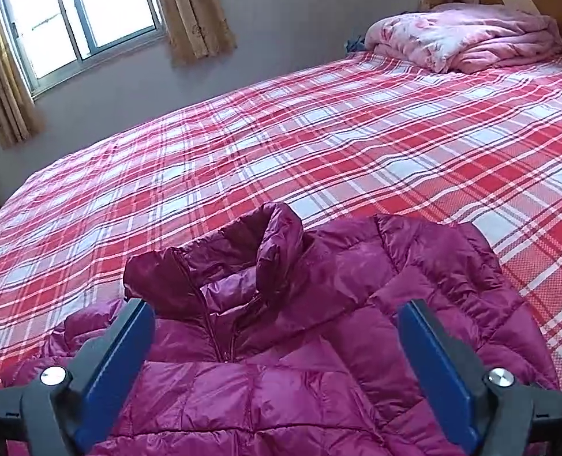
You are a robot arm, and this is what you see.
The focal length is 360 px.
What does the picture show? A gripper's two blue-padded fingers are in front of a purple puffer jacket on a red and white plaid bed, with a pink floral quilt, a window and curtains behind.
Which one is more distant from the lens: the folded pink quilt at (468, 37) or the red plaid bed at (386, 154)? The more distant is the folded pink quilt.
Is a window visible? Yes, there is a window at the upper left.
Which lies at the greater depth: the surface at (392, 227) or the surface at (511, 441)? The surface at (392, 227) is the farther one.
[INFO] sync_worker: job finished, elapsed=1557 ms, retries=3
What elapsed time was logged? 1557 ms
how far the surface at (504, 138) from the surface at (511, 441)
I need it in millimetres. Looks like 539mm.
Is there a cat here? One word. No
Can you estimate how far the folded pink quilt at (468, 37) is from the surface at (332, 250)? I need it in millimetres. Estimated: 799mm.
